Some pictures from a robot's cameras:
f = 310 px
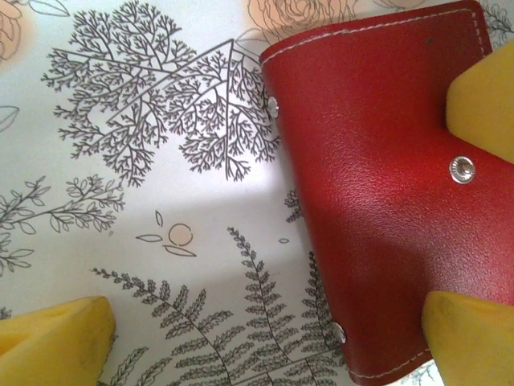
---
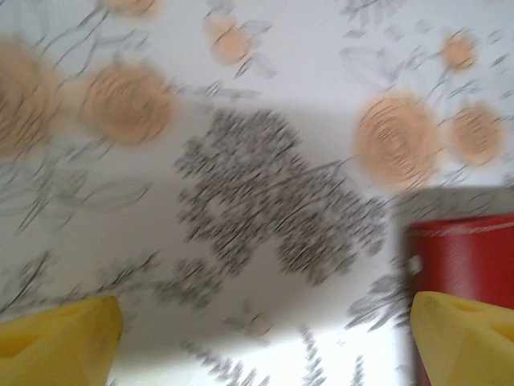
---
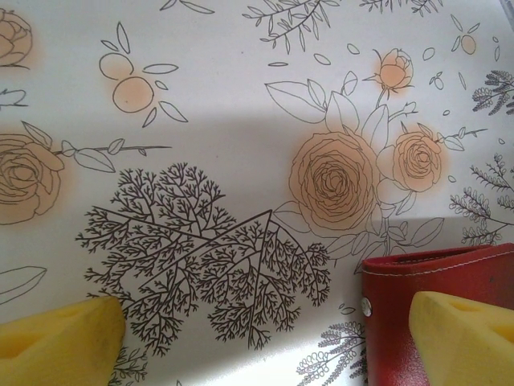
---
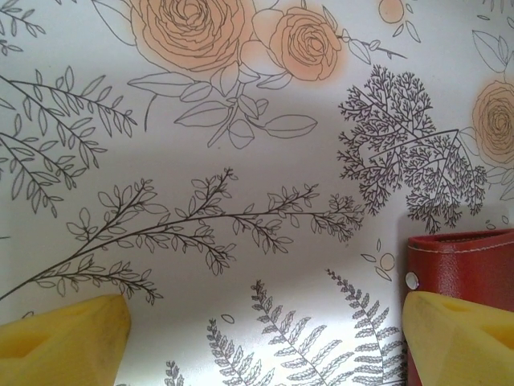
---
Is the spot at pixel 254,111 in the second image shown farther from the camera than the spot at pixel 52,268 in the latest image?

Yes

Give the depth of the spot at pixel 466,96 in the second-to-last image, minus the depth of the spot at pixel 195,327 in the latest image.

0.042m

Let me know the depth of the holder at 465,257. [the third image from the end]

0.115m

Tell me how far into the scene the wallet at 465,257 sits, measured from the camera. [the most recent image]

0.113m

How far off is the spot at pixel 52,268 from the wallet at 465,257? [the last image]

0.137m

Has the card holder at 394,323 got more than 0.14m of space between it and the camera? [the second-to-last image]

No

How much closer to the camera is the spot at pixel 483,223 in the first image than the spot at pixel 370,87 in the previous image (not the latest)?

0.033m

